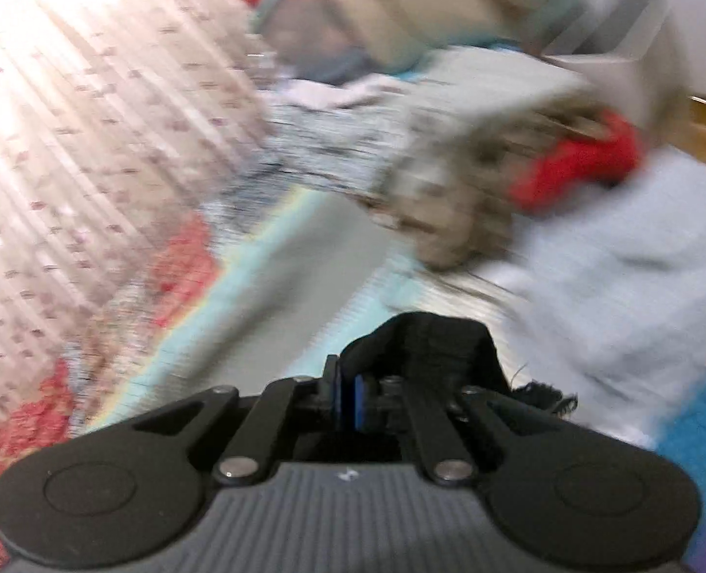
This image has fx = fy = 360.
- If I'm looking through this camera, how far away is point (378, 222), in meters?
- It's about 0.622 m away.
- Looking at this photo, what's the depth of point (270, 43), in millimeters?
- About 1050 mm.
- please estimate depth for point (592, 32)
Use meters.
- That's 0.390 m.
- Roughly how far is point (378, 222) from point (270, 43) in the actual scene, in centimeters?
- Approximately 89.9 cm.
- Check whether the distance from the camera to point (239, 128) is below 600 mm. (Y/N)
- N.
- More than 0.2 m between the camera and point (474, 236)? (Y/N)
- Y.
